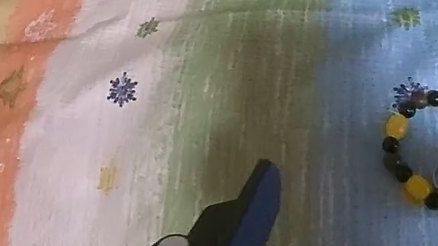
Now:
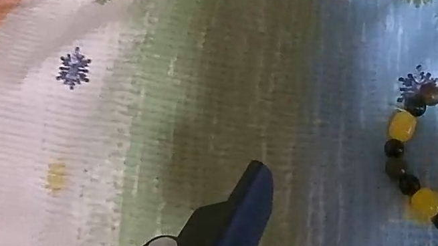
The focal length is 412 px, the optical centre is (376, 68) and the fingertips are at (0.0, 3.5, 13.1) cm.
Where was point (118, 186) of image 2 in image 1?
[162, 183]
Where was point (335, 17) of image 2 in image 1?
[339, 41]
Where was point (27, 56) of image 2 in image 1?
[78, 81]
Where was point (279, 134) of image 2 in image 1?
[295, 135]
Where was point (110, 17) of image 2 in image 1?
[151, 47]
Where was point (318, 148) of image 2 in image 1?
[327, 146]
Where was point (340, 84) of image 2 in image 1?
[345, 94]
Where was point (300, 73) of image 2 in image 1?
[311, 86]
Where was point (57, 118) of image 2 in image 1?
[108, 130]
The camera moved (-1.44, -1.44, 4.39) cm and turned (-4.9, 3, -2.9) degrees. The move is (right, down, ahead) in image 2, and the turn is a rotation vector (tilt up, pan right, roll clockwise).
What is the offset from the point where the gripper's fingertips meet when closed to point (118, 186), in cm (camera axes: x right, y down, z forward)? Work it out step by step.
Match in image 1: (162, 183)
Lens distortion: too large to triangulate
Depth by eye ≈ 16.0 cm
Right of the camera ≈ -12.1 cm
Down from the camera ≈ 5.6 cm
Offset = (right, down, depth) - fingertips = (-12.1, 5.6, 16.0) - (0.0, 3.5, 13.1) = (-12.1, 2.1, 2.9) cm
Between the fingers? no
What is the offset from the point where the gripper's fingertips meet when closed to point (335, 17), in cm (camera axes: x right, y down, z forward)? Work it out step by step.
Match in image 1: (339, 41)
Lens distortion: small
With the camera's turn undone = (339, 41) rotated by (4.9, -3, 2.9) degrees = (319, 3)
Parallax in x = 319 - 335 = -16 px
Pixels from centre = 319 - 376 = -57 px
Depth = (focal length * move right - pixels from centre * move ahead) / parallax = (412 * (-1.44) - (-57) * 4.39) / (-16) = (-593.28 - (-250.23)) / (-16) = -343.05 / (-16) = 21.4 cm
Right of the camera = (x - centre x) * depth / focal length = (335 - 376) * 21.4 / 412 = -2.1 cm
Down from the camera = (y - centre y) * depth / focal length = (17 - 68) * 21.4 / 412 = -2.6 cm
Offset = (right, down, depth) - fingertips = (-2.1, -2.6, 21.4) - (0.0, 3.5, 13.1) = (-2.1, -6.1, 8.3) cm
Between the fingers? no
